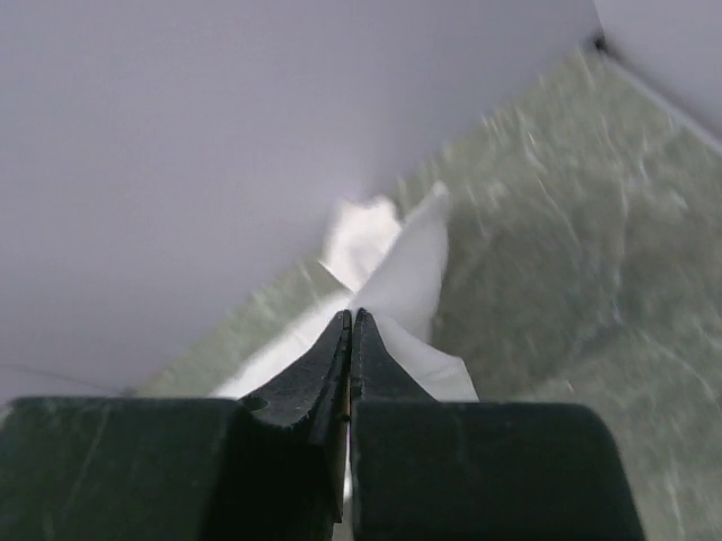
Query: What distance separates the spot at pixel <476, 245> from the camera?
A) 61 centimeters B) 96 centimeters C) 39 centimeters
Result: A
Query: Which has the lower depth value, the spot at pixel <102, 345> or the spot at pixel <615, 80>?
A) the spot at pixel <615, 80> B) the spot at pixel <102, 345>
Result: A
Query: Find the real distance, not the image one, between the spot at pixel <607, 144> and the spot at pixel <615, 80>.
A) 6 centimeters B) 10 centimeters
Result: B
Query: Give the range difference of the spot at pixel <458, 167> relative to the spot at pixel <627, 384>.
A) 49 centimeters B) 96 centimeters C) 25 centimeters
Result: C
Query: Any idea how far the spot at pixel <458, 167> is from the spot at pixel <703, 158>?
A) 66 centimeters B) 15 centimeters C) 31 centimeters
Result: C
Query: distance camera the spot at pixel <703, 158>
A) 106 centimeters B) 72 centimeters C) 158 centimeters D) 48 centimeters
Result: D
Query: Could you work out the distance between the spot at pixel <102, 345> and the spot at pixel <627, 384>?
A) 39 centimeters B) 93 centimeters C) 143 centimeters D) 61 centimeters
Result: B
